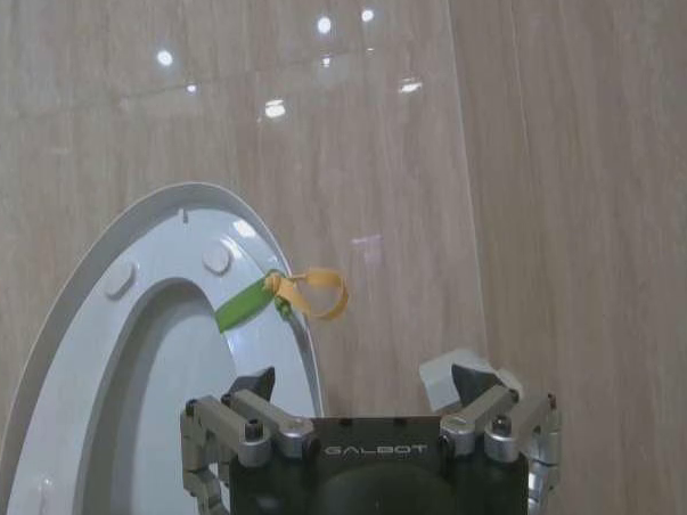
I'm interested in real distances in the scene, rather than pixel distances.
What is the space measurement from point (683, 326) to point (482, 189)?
16.70 inches

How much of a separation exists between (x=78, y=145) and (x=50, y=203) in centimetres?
10.5

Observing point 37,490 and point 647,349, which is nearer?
point 647,349

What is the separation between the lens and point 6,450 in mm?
446

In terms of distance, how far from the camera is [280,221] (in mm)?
737

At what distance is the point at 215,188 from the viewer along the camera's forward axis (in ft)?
1.688

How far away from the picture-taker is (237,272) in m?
0.445

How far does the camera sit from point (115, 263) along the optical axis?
0.495m

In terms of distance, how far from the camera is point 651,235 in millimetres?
324

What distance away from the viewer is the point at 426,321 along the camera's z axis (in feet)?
2.276

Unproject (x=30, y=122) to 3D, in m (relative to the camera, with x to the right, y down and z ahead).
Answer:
(-0.652, -0.211, 0.783)

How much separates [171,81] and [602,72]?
0.740 meters

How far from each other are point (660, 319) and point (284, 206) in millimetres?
588

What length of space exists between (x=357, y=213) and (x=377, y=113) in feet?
0.510

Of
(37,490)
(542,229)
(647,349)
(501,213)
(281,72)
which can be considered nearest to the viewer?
(647,349)

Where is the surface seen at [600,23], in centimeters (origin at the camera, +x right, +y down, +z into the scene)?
(26.1, -17.8, 36.8)

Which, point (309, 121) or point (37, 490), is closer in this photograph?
point (37, 490)

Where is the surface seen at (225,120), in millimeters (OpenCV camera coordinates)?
(-238, -208, 754)

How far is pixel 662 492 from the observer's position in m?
0.334

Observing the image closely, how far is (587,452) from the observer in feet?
1.471

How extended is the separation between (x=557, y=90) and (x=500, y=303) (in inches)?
12.13

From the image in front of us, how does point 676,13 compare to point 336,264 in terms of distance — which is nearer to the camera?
point 676,13

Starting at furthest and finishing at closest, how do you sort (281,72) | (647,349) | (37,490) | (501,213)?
(281,72), (501,213), (37,490), (647,349)
